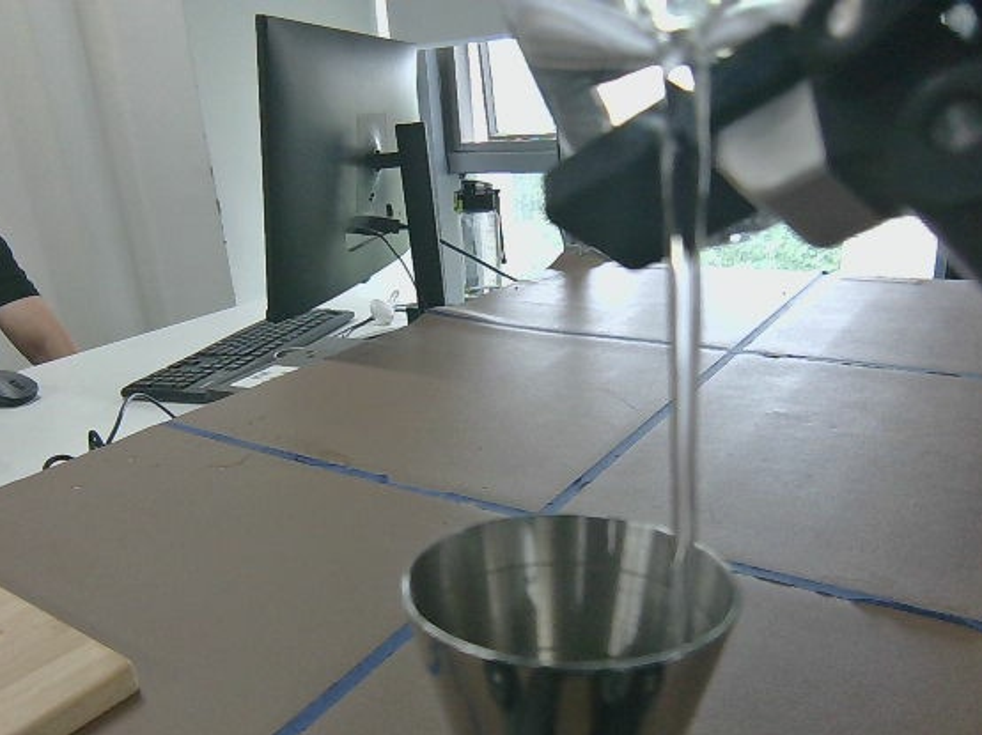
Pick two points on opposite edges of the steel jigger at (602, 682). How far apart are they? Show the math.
Actual span ≈ 5.3 cm
Opposite edges: (435, 682), (708, 682)
Span in the image = 708 − 435 = 273 px
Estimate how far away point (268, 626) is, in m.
0.447
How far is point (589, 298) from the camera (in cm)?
110.1
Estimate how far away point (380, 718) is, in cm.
37.4
